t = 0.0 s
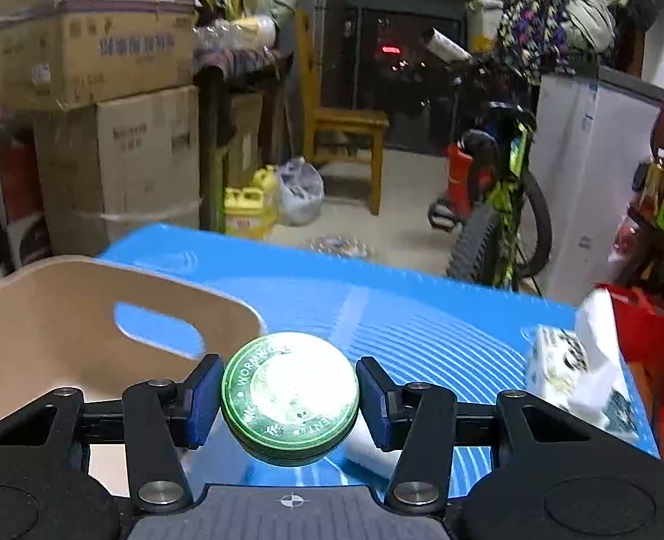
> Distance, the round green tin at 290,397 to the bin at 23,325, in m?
0.27 meters
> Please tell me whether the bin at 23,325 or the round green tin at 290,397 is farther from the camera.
The bin
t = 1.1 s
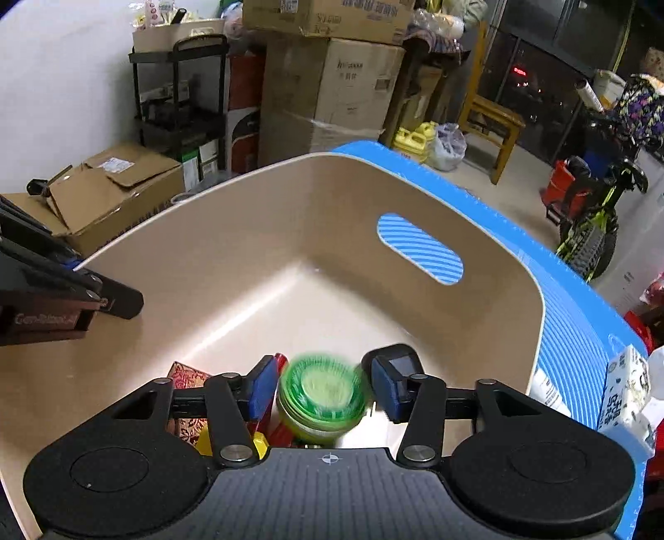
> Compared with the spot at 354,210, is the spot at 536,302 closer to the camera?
Yes
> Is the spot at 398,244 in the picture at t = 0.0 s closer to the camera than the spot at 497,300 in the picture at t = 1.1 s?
No
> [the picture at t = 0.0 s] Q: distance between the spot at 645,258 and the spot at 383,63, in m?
2.41 meters
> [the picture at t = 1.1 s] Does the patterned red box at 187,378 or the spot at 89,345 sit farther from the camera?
The patterned red box at 187,378
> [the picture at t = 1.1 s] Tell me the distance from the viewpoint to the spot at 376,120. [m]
1.00 meters
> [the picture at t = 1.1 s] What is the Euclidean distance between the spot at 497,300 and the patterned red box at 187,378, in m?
0.22 meters
